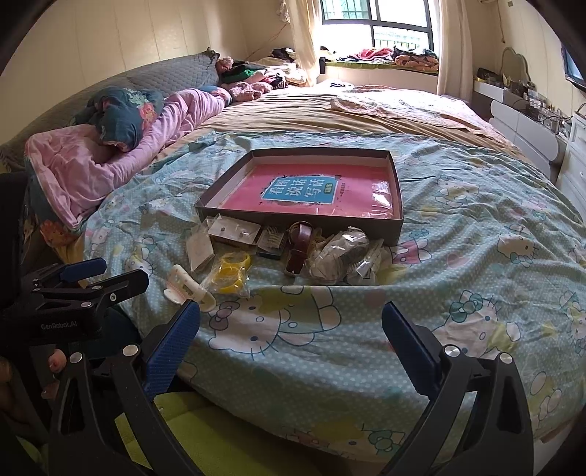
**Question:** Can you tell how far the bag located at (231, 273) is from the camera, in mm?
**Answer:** Around 239 mm.

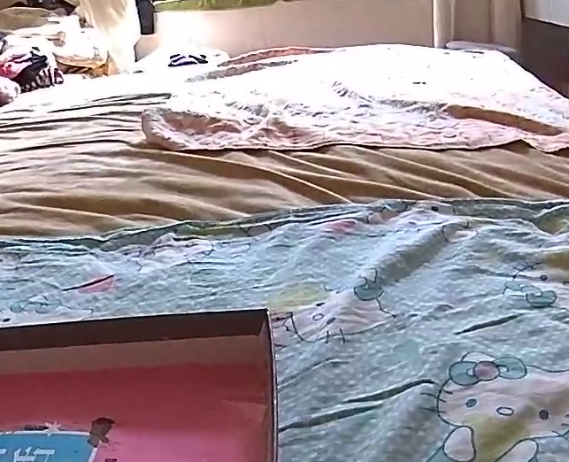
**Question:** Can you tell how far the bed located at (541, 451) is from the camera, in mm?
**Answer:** Around 247 mm.

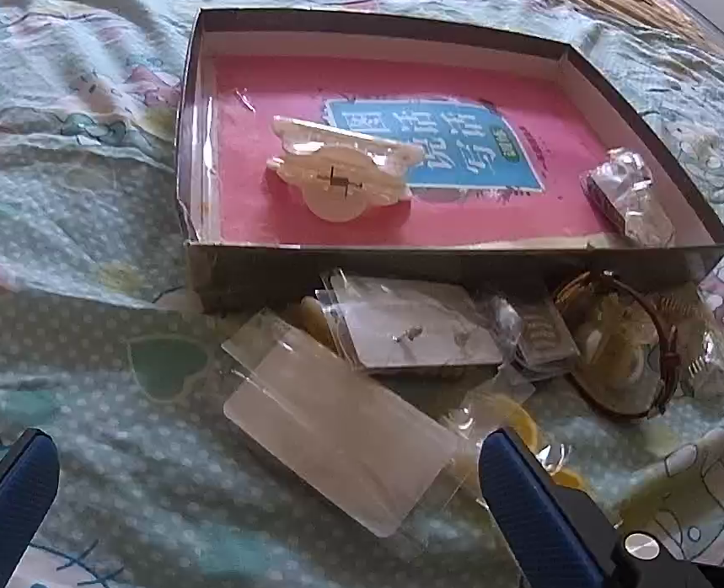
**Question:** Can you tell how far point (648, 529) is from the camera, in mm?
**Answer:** Around 175 mm.

